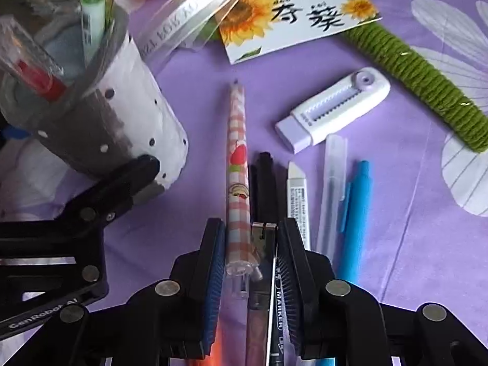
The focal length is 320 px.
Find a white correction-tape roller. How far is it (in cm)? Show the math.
Position in the image: (325, 114)
Edge pixels: (323, 91), (345, 126)
Size in pixels = √((345 − 323)² + (126 − 91)²) = 41 px
Actual size ≈ 2.5 cm
Depth = focal length × actual size ÷ size in pixels = 320 × 2.5 ÷ 41 = 19.5 cm
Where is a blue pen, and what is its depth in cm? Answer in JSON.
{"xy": [353, 224], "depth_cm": 15.7}
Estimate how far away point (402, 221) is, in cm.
15.9
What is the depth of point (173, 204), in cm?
18.3
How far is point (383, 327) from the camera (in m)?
0.062
